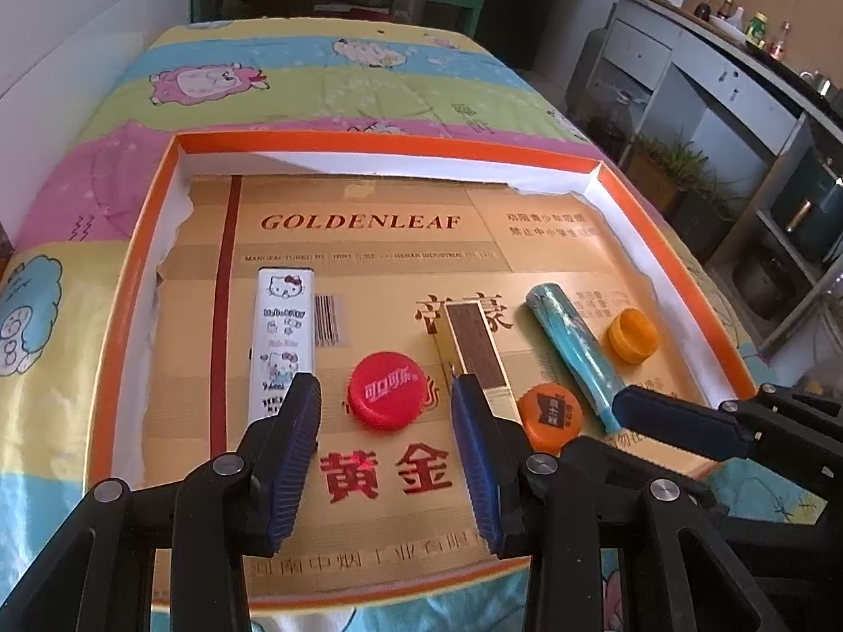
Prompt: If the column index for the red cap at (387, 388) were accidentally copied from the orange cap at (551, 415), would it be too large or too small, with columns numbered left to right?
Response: too large

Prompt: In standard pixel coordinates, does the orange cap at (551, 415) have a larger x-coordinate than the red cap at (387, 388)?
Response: yes

